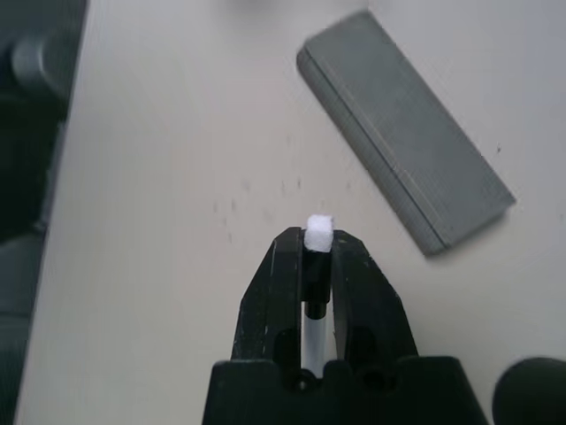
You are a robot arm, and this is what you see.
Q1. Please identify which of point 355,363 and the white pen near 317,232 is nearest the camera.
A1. Point 355,363

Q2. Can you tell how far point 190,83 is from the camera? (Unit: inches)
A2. About 9.6 inches

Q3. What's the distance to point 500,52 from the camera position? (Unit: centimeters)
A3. About 24.3 centimeters

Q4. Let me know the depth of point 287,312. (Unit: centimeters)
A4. About 8.2 centimeters

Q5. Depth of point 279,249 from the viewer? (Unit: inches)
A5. About 4.3 inches

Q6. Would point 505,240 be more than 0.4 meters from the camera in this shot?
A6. No

